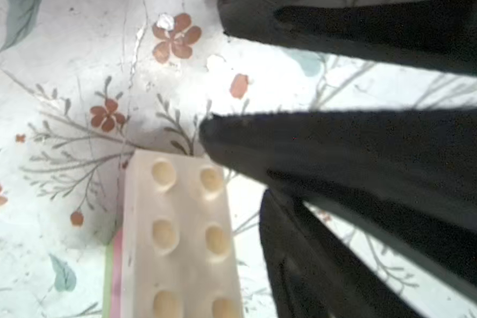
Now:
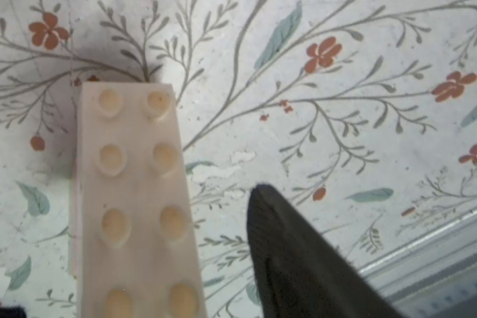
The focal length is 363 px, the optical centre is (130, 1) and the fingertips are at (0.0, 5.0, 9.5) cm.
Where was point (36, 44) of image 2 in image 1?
[94, 126]
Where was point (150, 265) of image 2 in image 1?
out of view
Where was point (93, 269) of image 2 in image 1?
out of view
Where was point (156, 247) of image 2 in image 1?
out of view
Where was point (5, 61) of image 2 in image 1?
[62, 137]
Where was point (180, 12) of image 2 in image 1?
[232, 113]
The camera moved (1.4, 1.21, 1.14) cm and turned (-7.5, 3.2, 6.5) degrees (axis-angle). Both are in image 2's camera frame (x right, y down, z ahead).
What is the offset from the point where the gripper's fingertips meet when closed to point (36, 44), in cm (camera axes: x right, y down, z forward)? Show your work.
In image 1: (94, 126)
Lens distortion: small
Without the rotation = (94, 126) rotated by (7.5, -3.2, -6.5) degrees = (86, 80)
Shift in x = 86 − 36 = 50 px
Pixels from centre = 86 − 130 = -44 px
Depth = (focal length × move right − pixels from centre × move ahead) ÷ shift = (363 × 1.4 − (-44) × 1.14) ÷ 50 = (508.2 − (-50.16)) ÷ 50 = 558.36 ÷ 50 = 11.2 cm
Right of the camera = (x − centre x) × depth ÷ focal length = (36 − 130) × 11.2 ÷ 363 = -2.9 cm
Down from the camera = (y − centre y) × depth ÷ focal length = (44 − 1) × 11.2 ÷ 363 = 1.3 cm
Offset = (right, down, depth) − fingertips = (-2.9, 1.3, 11.2) − (0.0, 5.0, 9.5) = (-2.9, -3.7, 1.7) cm
Would the fingertips close on that exact spot? no
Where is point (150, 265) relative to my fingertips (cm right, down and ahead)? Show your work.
In image 1: out of view, so can't triangulate
Depth by eye ≈ 8.8 cm
Right of the camera ≈ 0.5 cm
Down from the camera ≈ 6.0 cm
Offset = (right, down, depth) − fingertips = (0.5, 6.0, 8.8) − (0.0, 5.0, 9.5) = (0.5, 1.0, -0.7) cm
Would the fingertips close on that exact spot? yes
